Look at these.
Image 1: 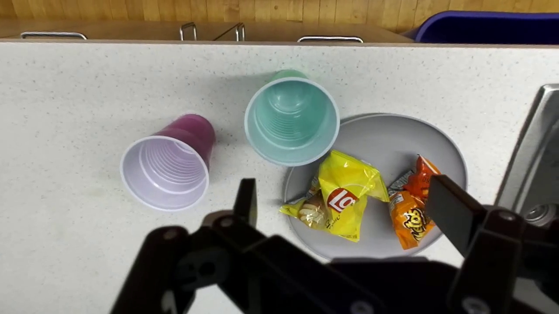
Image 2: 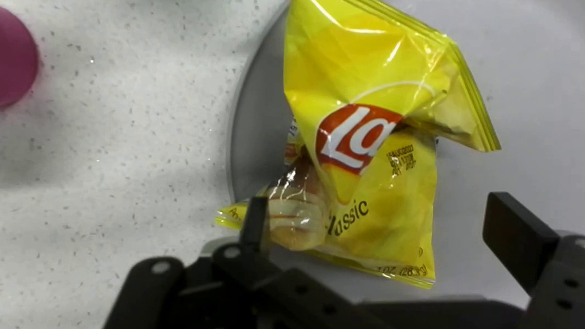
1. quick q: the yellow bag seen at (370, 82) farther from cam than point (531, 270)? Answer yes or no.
yes
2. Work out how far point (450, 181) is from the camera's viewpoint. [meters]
0.247 m
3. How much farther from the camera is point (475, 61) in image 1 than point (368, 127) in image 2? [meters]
0.236 m
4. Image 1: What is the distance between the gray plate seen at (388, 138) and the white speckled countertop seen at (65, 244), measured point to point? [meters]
0.544 m
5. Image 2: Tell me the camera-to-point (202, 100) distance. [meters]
0.241 m
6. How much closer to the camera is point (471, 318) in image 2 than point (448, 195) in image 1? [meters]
0.053 m
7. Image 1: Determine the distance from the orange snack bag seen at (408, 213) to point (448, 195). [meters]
0.309 m
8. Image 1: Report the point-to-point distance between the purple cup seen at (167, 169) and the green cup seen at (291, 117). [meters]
0.170 m
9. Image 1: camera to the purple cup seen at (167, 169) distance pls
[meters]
0.401 m
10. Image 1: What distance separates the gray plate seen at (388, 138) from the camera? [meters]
0.440 m
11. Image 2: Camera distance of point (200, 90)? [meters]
0.239 m
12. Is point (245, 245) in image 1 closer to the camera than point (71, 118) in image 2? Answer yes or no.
yes
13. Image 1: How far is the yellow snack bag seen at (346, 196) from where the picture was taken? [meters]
0.394 m
